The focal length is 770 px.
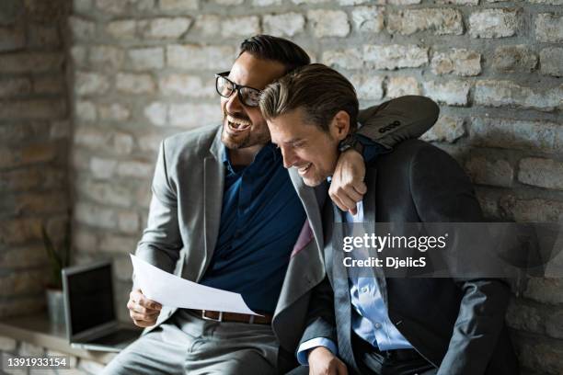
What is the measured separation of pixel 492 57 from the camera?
2.60 meters

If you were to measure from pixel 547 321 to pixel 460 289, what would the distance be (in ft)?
1.36

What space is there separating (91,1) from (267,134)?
1585 millimetres

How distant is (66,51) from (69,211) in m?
0.84

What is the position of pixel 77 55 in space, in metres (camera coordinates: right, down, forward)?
(-1.04, -0.67, 3.91)

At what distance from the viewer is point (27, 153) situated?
12.7 feet

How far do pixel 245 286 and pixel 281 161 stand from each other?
0.47 metres

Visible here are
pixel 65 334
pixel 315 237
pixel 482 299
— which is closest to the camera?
pixel 482 299

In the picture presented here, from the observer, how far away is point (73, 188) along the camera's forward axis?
13.3ft

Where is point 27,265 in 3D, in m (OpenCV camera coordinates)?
(-1.30, 0.40, 3.93)

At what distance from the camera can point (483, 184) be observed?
8.74ft

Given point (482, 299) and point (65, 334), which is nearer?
point (482, 299)

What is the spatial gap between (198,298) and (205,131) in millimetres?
675

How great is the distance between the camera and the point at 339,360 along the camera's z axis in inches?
98.5

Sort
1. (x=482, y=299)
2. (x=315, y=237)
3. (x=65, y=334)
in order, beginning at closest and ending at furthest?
(x=482, y=299)
(x=315, y=237)
(x=65, y=334)

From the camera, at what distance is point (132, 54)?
3688mm

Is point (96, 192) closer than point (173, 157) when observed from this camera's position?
No

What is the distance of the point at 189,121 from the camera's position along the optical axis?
3520 millimetres

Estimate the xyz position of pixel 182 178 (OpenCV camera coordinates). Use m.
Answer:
(-0.36, -0.03, 2.82)

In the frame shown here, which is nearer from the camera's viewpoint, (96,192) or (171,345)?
(171,345)

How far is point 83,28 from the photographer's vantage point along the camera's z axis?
3.85 meters

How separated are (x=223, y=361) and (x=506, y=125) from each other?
1261mm

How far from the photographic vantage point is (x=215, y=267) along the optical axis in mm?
2807
